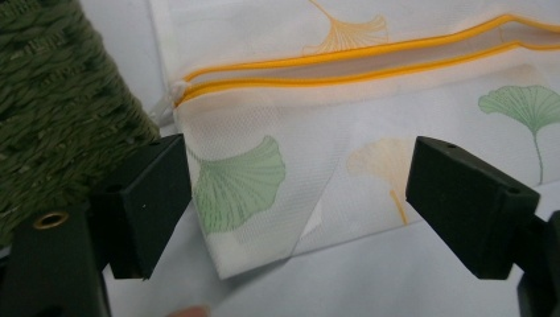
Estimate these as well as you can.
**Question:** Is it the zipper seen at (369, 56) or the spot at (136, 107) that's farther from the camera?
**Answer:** zipper seen at (369, 56)

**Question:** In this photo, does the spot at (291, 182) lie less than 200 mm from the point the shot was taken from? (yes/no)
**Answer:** yes

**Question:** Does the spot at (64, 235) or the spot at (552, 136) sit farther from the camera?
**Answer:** spot at (552, 136)

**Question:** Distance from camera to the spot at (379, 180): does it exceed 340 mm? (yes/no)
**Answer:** no

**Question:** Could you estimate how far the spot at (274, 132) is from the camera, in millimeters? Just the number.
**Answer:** 143

